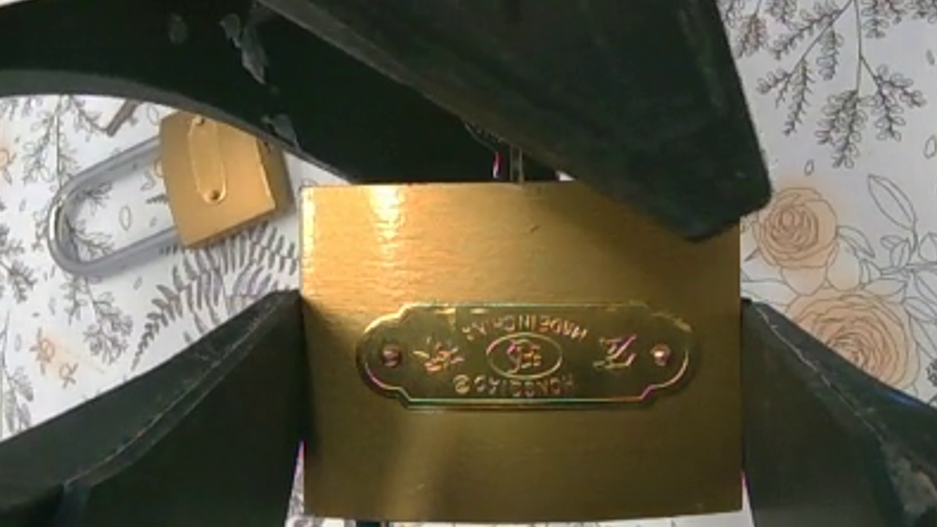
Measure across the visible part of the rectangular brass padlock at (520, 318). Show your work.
Actual span ≈ 4.9 cm
Endpoints: (519, 185), (523, 520)
Span in pixels = √((523 − 519)² + (520 − 185)²) = 335 px
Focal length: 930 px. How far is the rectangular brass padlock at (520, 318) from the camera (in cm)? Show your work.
Distance from the camera = focal length × actual span / span in pixels = 930 × 4.9 / 335 = 13.6 cm
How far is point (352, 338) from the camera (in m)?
0.136
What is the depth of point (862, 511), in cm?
8.7
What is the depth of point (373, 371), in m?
0.135
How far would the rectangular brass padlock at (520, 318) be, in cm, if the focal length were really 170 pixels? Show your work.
Distance from the camera = focal length × actual span / span in pixels = 170 × 4.9 / 335 = 2.5 cm
